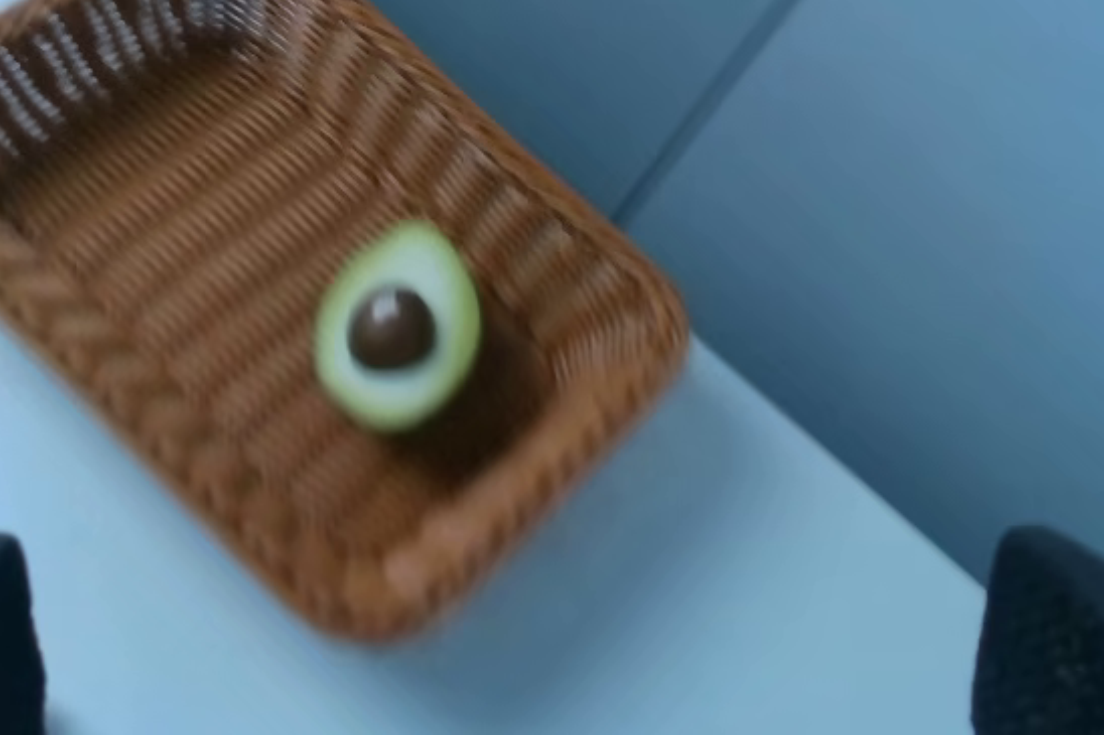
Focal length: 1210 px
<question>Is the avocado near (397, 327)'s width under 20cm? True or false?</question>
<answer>True</answer>
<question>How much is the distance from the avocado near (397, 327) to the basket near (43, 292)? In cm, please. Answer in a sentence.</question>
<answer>The 3D distance between the avocado near (397, 327) and the basket near (43, 292) comes to 13.1cm.</answer>
